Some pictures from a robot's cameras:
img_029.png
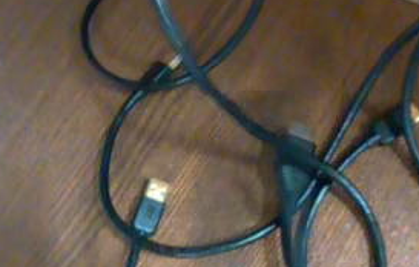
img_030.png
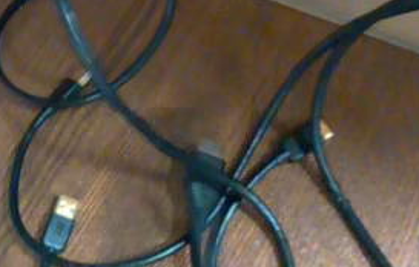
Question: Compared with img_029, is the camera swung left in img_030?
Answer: No.

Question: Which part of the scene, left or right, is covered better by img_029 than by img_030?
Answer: Left.

